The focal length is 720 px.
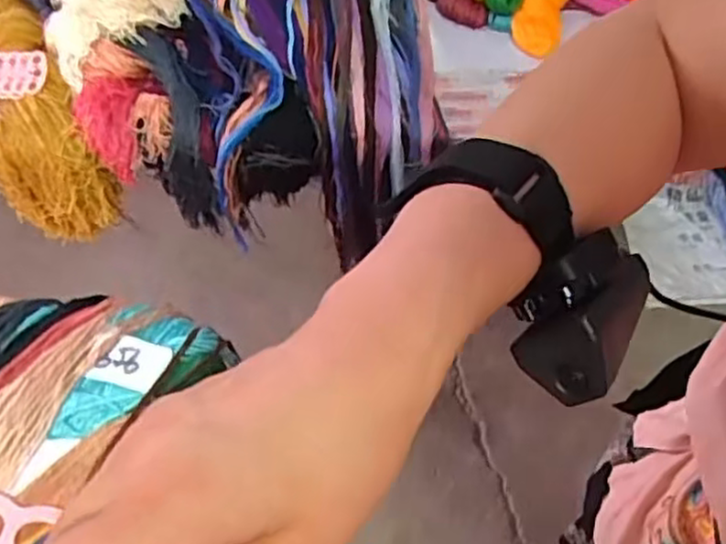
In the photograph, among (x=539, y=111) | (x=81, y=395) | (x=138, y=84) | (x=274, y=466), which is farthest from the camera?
(x=138, y=84)

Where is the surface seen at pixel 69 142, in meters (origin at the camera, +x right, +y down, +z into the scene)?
(-0.336, -0.150, 0.903)

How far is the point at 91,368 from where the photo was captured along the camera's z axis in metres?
0.25

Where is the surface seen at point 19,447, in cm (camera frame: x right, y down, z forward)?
(-10.5, 5.5, 23.9)

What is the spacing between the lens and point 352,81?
89.5 cm

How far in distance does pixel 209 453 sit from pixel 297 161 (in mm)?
753

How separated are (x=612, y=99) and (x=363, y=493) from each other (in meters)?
0.18

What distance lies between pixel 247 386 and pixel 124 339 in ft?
0.25

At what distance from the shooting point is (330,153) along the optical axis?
93.4 cm

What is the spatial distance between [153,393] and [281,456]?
0.08m

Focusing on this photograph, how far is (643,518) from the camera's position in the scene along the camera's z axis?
0.39 metres

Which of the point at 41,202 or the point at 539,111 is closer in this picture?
the point at 539,111

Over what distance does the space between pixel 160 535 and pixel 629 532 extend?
0.30 meters

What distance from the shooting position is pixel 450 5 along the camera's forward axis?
101.1 cm

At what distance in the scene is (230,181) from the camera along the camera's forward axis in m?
0.94

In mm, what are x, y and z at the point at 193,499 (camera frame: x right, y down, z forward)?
(-40, 56, 181)

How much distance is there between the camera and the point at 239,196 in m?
0.96

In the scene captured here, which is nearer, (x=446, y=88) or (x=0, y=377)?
(x=0, y=377)

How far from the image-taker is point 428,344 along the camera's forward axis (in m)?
0.21

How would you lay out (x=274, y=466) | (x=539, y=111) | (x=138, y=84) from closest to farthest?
(x=274, y=466), (x=539, y=111), (x=138, y=84)

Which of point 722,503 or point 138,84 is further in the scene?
point 138,84

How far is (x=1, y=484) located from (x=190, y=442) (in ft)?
0.27

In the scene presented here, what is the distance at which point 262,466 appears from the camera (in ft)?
0.61
